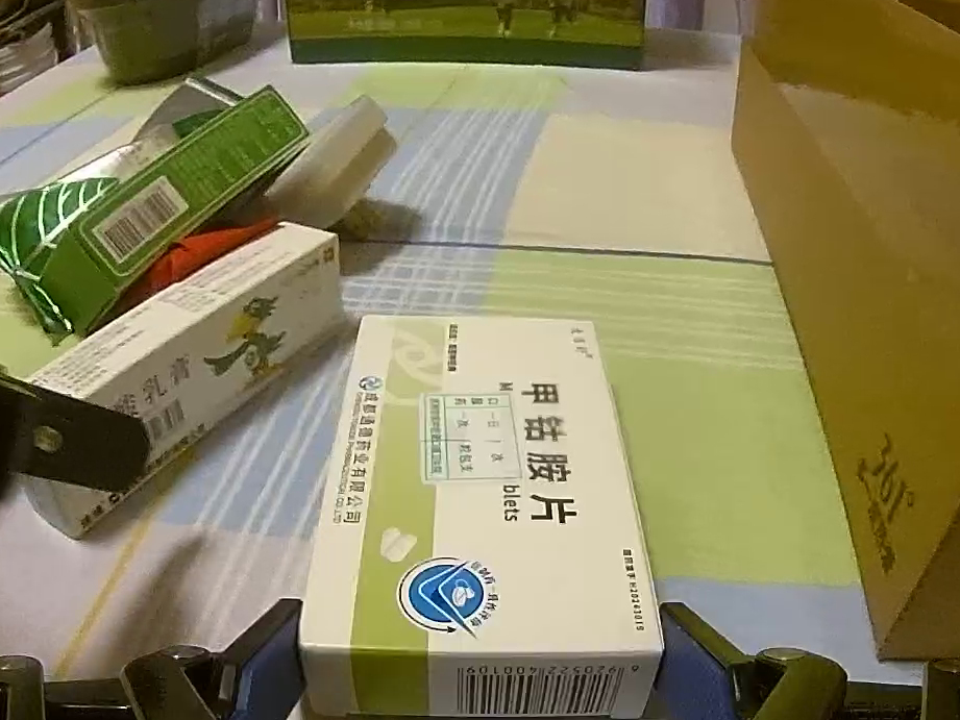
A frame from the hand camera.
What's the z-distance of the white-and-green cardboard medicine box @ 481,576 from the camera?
Roughly 5.4 inches.

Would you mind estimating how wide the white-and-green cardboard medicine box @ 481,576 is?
Roughly 2.4 inches.

